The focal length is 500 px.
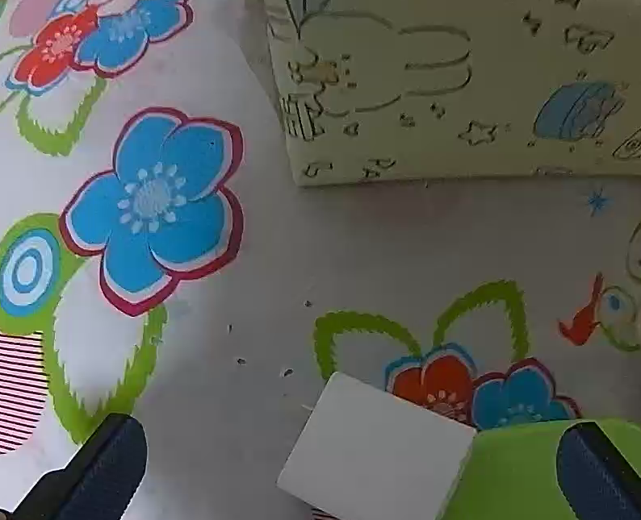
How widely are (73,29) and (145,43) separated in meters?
0.067

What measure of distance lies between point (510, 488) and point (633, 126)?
0.133 metres

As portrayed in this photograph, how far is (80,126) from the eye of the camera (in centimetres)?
22.5

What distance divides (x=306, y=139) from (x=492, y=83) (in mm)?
64

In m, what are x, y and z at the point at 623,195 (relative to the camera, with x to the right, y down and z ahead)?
(0.131, -0.029, 0.185)

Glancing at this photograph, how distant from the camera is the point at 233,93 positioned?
0.222 meters

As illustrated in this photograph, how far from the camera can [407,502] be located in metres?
0.122

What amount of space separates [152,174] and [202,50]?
3.04 inches

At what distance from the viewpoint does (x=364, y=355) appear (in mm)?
170

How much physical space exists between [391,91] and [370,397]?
3.54 inches

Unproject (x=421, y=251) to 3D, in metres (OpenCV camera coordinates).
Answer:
(0.038, -0.003, 0.183)

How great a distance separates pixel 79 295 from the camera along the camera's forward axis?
189mm

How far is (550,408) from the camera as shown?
0.510ft

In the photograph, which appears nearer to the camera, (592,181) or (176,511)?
(176,511)

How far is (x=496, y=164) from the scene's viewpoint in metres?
0.176

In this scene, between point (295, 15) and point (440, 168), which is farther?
point (440, 168)

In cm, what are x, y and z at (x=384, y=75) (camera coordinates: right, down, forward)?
(1.8, -5.3, 13.4)

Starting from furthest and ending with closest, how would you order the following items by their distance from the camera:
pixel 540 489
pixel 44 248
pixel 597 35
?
pixel 44 248 → pixel 540 489 → pixel 597 35

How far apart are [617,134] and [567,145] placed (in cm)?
2.0

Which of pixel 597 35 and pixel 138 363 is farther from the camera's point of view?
pixel 138 363

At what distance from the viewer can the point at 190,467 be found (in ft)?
0.523

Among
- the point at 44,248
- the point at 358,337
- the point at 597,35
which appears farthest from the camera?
the point at 44,248

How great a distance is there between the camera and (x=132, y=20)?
256 mm
